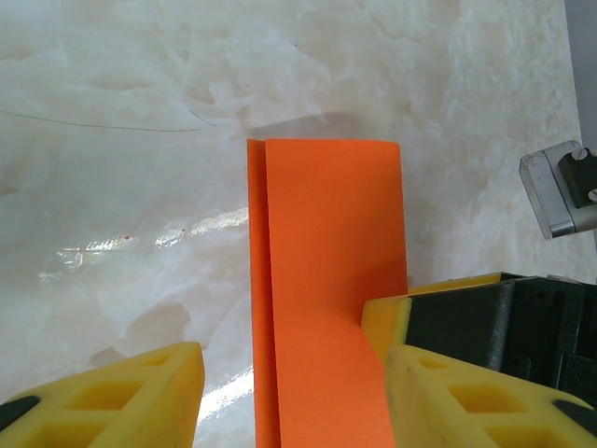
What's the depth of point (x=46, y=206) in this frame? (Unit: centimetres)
Estimated at 13 centimetres.

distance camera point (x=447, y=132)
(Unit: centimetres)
Somewhere near 29 centimetres.

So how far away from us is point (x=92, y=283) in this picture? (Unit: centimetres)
Its depth is about 14 centimetres.

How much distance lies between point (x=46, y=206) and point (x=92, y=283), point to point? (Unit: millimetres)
Around 32 millimetres.

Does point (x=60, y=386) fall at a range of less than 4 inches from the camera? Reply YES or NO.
YES

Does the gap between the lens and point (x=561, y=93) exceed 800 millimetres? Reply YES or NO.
NO

